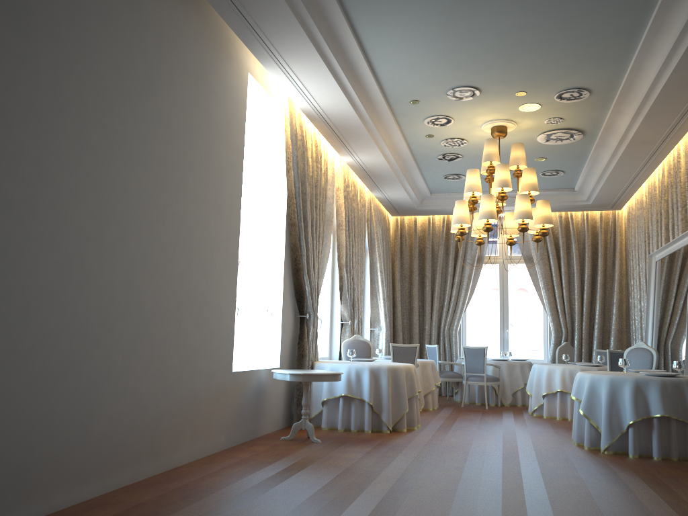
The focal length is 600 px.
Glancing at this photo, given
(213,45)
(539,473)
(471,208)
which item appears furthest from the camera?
(471,208)

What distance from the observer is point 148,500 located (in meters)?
4.06

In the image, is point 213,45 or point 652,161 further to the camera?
point 652,161

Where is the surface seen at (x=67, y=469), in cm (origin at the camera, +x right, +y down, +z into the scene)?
(-178, 137, 384)

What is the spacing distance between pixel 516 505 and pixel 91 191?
145 inches

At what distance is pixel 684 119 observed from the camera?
7630mm

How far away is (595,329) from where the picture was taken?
40.8 feet

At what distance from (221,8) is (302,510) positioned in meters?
4.27

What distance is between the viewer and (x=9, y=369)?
3.40 metres

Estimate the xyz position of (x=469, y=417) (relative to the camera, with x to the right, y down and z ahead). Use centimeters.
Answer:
(196, 248, 927)

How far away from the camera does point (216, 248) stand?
586 centimetres

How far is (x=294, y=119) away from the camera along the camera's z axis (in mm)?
7806

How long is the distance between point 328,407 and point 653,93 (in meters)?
5.46

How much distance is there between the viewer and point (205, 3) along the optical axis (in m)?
5.70

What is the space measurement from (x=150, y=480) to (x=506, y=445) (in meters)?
3.96

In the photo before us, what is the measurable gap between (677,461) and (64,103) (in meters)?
6.44

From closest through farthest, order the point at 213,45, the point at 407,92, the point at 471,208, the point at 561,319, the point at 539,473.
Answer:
the point at 539,473
the point at 213,45
the point at 407,92
the point at 471,208
the point at 561,319

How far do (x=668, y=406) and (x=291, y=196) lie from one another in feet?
16.1

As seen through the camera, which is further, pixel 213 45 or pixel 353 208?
pixel 353 208

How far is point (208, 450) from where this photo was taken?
18.6 feet

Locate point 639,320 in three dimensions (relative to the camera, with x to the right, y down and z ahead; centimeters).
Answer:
(565, 120, 1141)

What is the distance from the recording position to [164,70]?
197 inches

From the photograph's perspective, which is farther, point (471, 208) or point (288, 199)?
point (471, 208)
